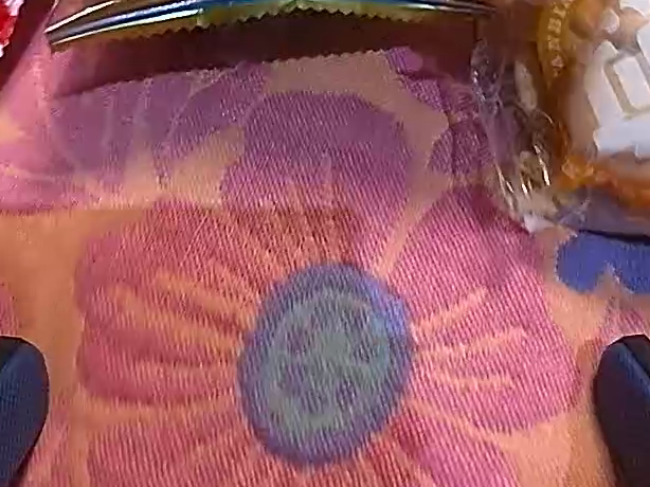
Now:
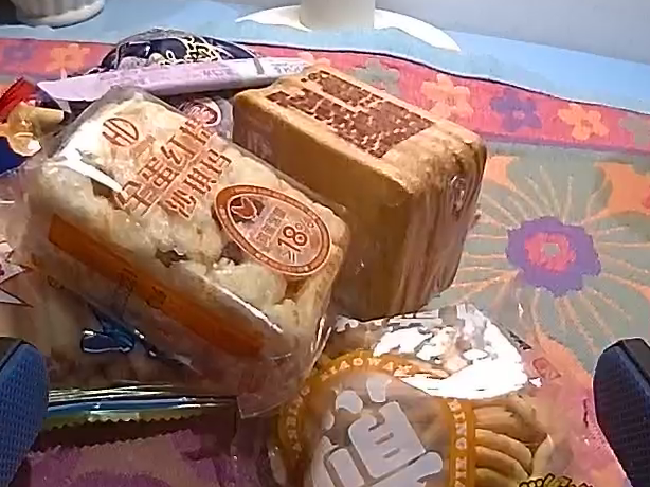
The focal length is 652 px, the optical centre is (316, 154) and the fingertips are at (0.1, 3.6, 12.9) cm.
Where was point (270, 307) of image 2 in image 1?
out of view
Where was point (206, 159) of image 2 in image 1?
out of view
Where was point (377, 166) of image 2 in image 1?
out of view
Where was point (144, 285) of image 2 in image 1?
out of view
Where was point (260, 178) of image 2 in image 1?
out of view
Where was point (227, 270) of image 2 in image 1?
out of view
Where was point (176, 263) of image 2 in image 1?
out of view
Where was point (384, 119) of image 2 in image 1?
out of view
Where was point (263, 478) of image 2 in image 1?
[508, 101]
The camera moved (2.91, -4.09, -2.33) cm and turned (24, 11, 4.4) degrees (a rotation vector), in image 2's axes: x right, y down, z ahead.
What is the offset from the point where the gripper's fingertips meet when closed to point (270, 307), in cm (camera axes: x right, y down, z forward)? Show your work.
Match in image 1: out of view, so can't triangulate
Estimated depth ~ 13.8 cm
Right of the camera = (x - centre x) * depth / focal length = (270 - 316) * 13.8 / 652 = -1.0 cm
Down from the camera = (y - centre y) * depth / focal length = (307 - 154) * 13.8 / 652 = 3.2 cm
Offset = (right, down, depth) - fingertips = (-1.0, 3.2, 13.8) - (0.1, 3.6, 12.9) = (-1.1, -0.4, 0.9) cm
Would closing now pinch that exact spot? maybe
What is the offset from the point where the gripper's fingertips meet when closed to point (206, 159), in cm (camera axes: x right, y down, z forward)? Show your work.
Match in image 1: out of view, so can't triangulate
Estimated depth ~ 16.0 cm
Right of the camera = (x - centre x) * depth / focal length = (206 - 316) * 16.0 / 652 = -2.7 cm
Down from the camera = (y - centre y) * depth / focal length = (159 - 154) * 16.0 / 652 = 0.1 cm
Offset = (right, down, depth) - fingertips = (-2.7, 0.1, 16.0) - (0.1, 3.6, 12.9) = (-2.8, -3.5, 3.1) cm
Would closing now pinch that exact spot? no
